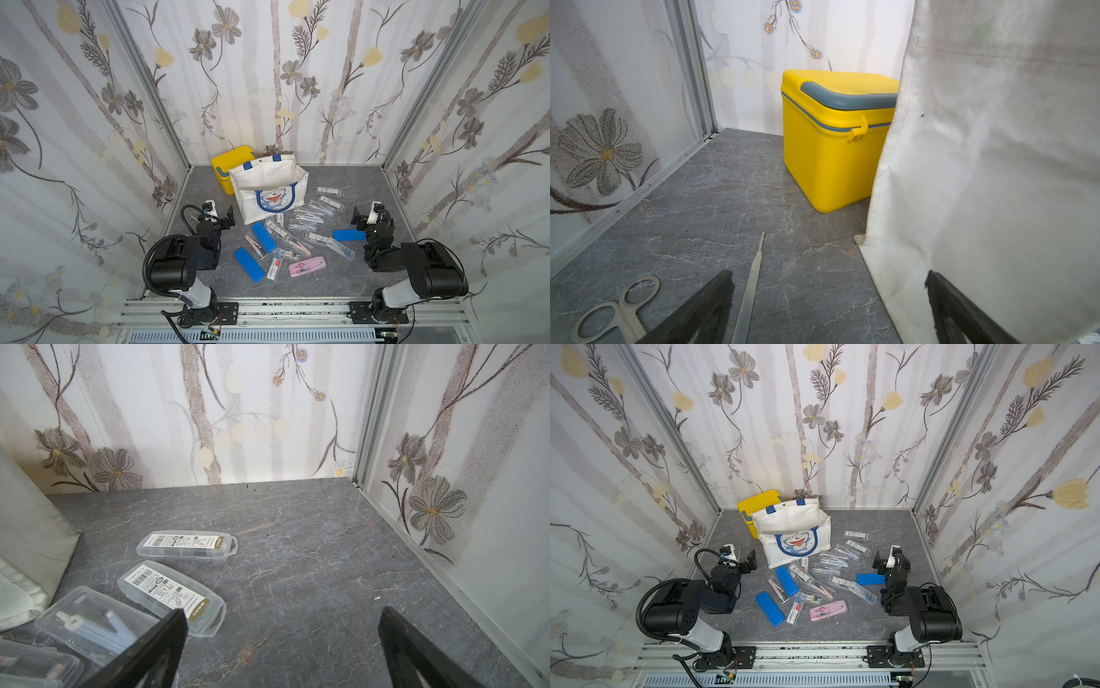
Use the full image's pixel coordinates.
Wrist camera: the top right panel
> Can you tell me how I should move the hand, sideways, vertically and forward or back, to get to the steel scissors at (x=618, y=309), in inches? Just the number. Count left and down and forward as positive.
(+6.8, +3.1, +1.2)
